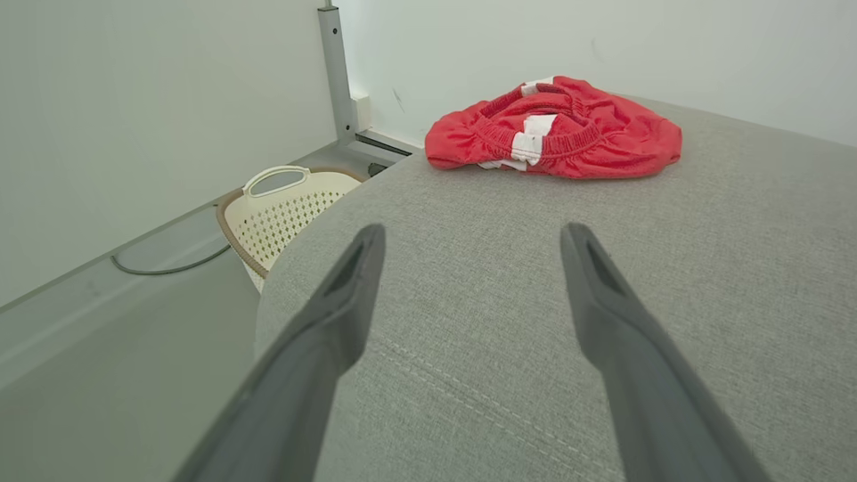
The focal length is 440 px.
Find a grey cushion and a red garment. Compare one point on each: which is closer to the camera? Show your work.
Grey cushion: at (825, 261), depth ~ 27.8 cm
Red garment: at (607, 141), depth ~ 37.0 cm
Compare the depths: 27.8 < 37.0
Closer to the camera: grey cushion
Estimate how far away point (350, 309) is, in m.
0.08
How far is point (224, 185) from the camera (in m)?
0.82
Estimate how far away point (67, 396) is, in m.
0.58
